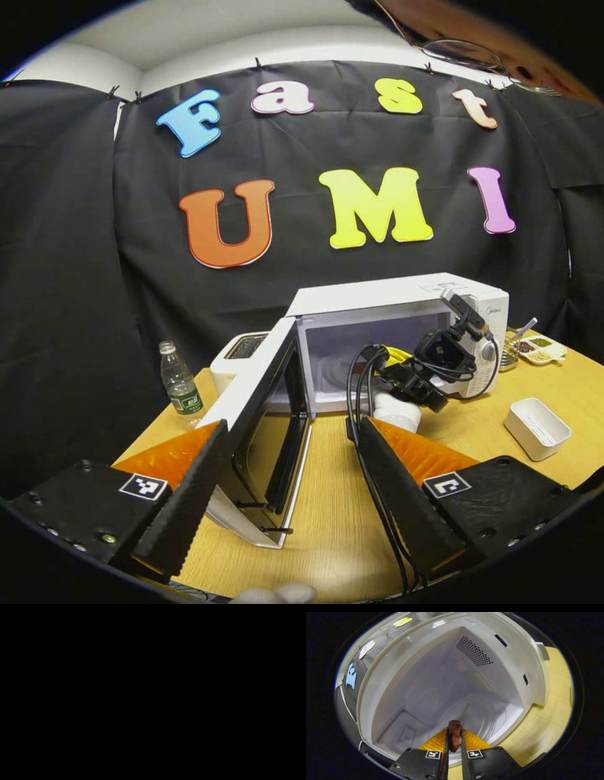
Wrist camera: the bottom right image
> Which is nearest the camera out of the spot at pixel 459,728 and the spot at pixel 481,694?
The spot at pixel 459,728
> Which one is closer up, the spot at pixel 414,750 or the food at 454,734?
The spot at pixel 414,750
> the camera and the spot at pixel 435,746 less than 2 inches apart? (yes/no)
No
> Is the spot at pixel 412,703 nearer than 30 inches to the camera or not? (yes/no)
Yes
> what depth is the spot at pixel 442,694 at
14.5 inches
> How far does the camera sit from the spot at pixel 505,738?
5.1 inches
